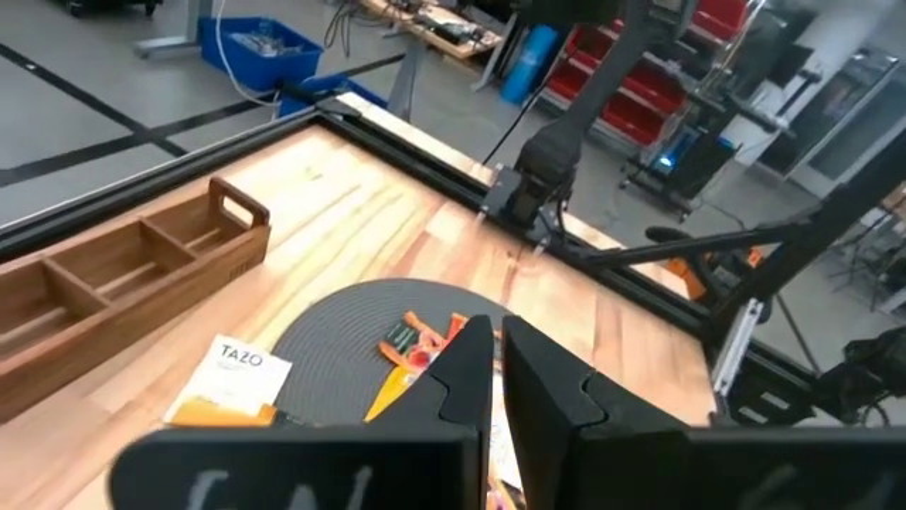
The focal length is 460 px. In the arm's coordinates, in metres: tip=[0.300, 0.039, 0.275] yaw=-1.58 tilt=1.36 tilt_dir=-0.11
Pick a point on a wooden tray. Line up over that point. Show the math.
Wooden tray: pixel (92, 296)
Going straight down, the gripper lands: below the image
Gap right in the image ≈ -0.196 m
Gap up in the image ≈ 0.174 m
Image right, in the arm's axes = (cos(yaw), sin(yaw)) = (cos(-1.58), sin(-1.58)) = (-0.009, -1.000)
Image up, in the arm's axes = (-sin(yaw), cos(yaw)) = (1.000, -0.009)
Move = gap right × image right + gap up × image up = -0.196 × (-0.009, -1.000) + 0.174 × (1.000, -0.009) = (0.176, 0.194) m
New position = tip + move = (0.300, 0.039) + (0.176, 0.194) = (0.476, 0.233) m
Distance to move = √(0.176² + 0.194²) = 0.262 m
Lined up already (within 0.02 m)? 0.262 ≥ 0.02, so no
